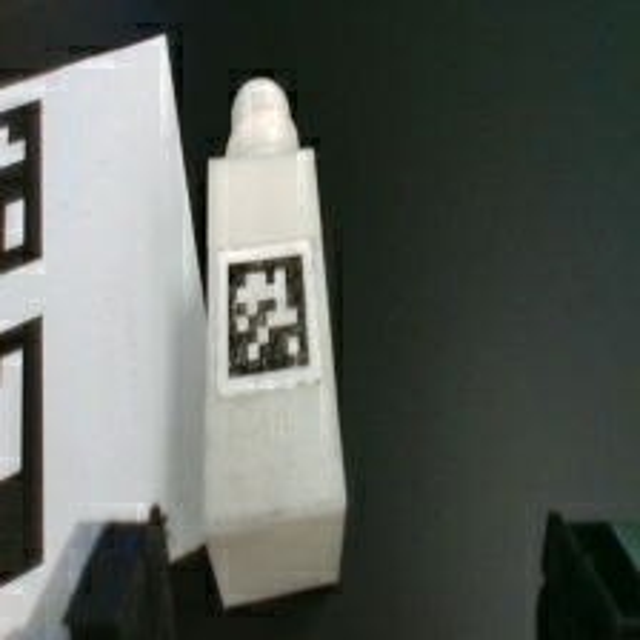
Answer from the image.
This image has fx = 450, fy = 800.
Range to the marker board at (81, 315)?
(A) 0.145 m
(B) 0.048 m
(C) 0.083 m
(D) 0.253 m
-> (A) 0.145 m
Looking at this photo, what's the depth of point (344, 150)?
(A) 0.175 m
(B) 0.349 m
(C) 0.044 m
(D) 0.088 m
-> (A) 0.175 m
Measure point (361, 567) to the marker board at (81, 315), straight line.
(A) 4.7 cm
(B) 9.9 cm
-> (B) 9.9 cm
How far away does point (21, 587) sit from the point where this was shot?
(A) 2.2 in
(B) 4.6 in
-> (B) 4.6 in
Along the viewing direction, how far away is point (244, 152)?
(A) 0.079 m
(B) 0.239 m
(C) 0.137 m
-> (C) 0.137 m
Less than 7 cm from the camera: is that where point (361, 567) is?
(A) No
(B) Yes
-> (A) No
